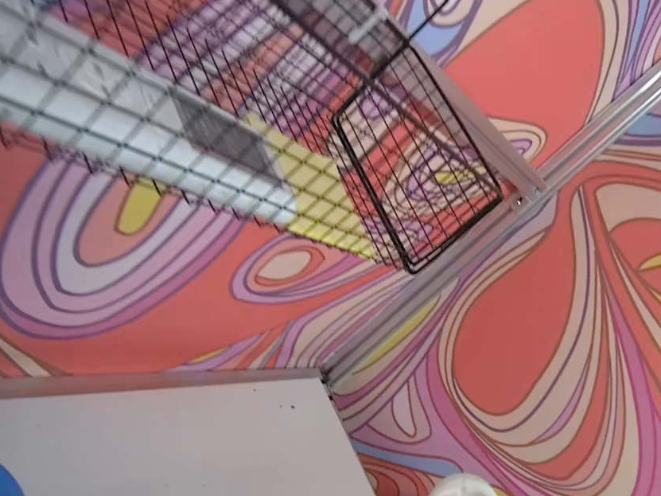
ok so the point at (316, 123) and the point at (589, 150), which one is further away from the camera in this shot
The point at (589, 150).
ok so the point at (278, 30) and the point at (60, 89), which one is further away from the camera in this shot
The point at (278, 30).
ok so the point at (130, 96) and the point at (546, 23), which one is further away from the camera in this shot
The point at (546, 23).
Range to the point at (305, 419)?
About 792 mm.
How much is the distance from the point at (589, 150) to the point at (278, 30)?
About 486 mm.
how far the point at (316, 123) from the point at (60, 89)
About 345 mm.
